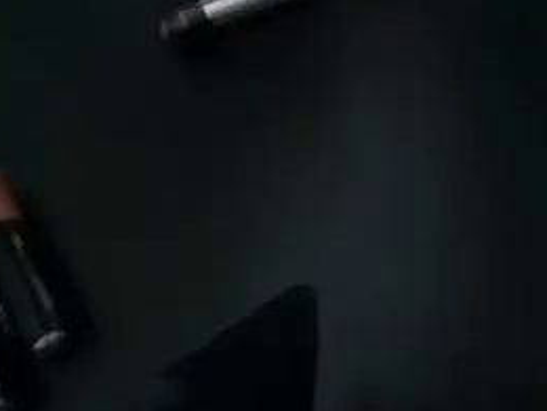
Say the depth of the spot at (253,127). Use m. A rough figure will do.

0.18 m

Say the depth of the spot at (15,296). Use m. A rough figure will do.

0.17 m

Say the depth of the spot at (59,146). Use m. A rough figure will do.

0.19 m

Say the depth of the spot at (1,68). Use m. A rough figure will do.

0.21 m

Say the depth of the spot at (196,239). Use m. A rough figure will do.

0.17 m

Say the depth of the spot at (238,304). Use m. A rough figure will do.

0.17 m

